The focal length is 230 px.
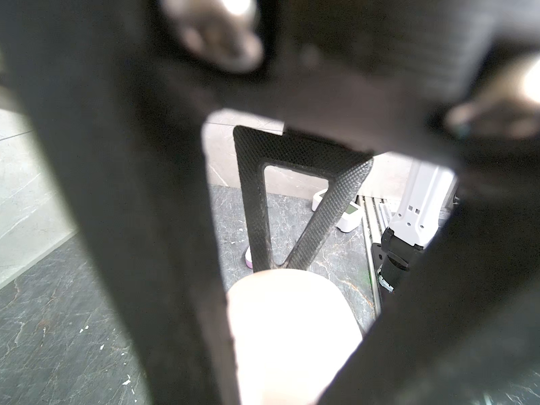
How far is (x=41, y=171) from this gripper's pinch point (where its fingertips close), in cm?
68.4

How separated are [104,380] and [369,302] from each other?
0.444 metres

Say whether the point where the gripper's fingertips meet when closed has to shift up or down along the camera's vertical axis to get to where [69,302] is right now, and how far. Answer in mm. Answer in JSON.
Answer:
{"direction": "down", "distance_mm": 124}

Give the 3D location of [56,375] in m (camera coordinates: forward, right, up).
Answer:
(0.361, -0.305, -0.232)

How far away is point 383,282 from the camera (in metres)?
0.454

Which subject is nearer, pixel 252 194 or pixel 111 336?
pixel 252 194

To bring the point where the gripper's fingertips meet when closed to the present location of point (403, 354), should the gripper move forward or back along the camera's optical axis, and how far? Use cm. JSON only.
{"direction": "back", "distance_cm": 6.3}

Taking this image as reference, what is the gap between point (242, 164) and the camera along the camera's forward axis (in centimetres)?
10.1

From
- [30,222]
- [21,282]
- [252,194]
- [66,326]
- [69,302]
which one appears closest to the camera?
[252,194]

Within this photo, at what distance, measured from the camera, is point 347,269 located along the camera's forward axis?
0.503 metres

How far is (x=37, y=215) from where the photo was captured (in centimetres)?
54.3

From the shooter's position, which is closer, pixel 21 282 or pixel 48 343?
pixel 48 343

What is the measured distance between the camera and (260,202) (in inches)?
4.11

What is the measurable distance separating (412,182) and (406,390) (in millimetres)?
369

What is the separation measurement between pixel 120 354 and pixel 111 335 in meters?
0.041

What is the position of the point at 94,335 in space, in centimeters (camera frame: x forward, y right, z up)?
(40.3, -28.6, -20.3)

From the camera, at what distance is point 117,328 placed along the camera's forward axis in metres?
0.412

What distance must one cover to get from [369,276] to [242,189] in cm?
47.6

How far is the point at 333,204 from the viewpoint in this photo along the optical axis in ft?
0.335

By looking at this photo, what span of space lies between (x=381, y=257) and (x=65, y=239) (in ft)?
2.457

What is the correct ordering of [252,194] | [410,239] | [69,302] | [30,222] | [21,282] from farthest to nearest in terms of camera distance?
1. [30,222]
2. [21,282]
3. [69,302]
4. [410,239]
5. [252,194]

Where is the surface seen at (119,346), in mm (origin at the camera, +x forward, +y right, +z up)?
(389, -237, -213)

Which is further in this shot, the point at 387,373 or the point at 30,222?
the point at 30,222

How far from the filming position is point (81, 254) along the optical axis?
1.773 feet

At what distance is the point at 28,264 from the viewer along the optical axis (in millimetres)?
519

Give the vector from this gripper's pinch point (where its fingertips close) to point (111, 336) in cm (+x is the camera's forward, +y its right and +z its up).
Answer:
(30.5, -26.4, -15.8)

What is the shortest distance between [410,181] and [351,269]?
0.785 ft
